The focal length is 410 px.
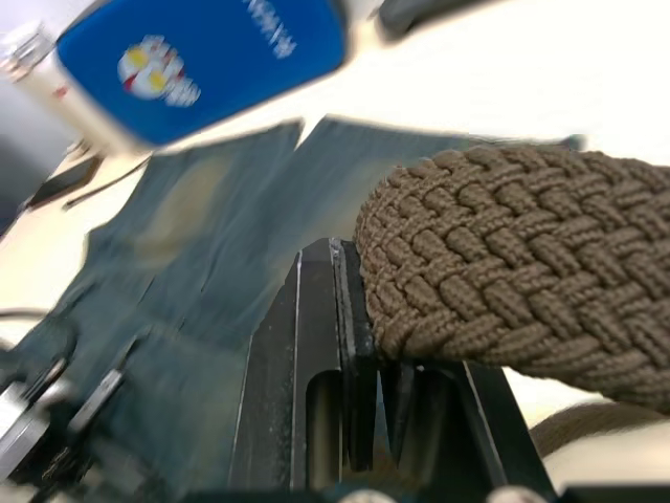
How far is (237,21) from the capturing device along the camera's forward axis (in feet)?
1.653

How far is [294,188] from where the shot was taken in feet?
1.367

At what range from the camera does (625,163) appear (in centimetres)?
5.9

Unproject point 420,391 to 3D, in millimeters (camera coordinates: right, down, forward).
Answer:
(13, 22, 62)

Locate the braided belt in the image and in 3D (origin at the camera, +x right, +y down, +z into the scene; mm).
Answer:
[523, 283], at (26, 5, 56)

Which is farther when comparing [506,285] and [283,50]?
[283,50]

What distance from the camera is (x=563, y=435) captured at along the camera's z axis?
203 millimetres

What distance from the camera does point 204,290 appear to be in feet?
1.237

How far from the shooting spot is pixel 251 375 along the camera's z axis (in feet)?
0.200

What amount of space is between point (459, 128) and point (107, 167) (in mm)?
634

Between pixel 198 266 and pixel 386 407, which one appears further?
pixel 198 266

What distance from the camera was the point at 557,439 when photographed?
8.01 inches

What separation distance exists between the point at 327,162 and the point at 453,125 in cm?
12.7

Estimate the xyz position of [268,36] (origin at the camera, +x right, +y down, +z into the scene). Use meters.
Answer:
(-0.082, -0.266, 0.515)

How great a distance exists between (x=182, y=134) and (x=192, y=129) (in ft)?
0.065

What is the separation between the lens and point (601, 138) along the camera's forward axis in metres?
0.295

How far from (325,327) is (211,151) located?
54.5 centimetres

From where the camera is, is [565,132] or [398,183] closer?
[398,183]
